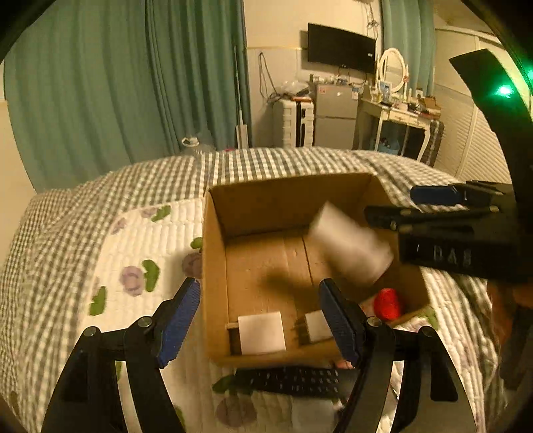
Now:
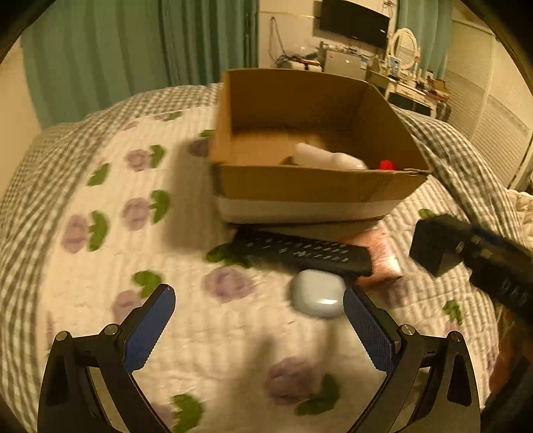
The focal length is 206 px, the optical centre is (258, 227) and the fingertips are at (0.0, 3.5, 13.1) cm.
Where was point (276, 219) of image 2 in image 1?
[272, 359]
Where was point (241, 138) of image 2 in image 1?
[234, 250]
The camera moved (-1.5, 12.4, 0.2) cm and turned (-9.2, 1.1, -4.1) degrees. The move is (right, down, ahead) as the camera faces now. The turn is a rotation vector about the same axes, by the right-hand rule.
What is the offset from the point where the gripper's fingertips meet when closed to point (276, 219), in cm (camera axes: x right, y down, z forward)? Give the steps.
In image 1: (272, 359)
Lens distortion: too large to triangulate
Depth by eye ≈ 21.2 cm
Right of the camera = (x - centre x) * depth / focal length = (276 - 258) * 21.2 / 206 = 1.9 cm
Down from the camera = (y - centre y) * depth / focal length = (219 - 227) * 21.2 / 206 = -0.8 cm
Offset = (right, down, depth) - fingertips = (1.9, -0.8, 21.2) - (0.0, 3.5, 13.1) = (1.9, -4.3, 8.1) cm
Between the fingers? no
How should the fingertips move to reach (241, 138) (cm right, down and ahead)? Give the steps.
In image 1: (234, 250)
Lens distortion: too large to triangulate
Depth by eye ≈ 30.2 cm
Right of the camera ≈ -2.7 cm
Down from the camera ≈ -14.2 cm
Offset = (right, down, depth) - fingertips = (-2.7, -14.2, 30.2) - (0.0, 3.5, 13.1) = (-2.7, -17.7, 17.1) cm
Between the fingers? no
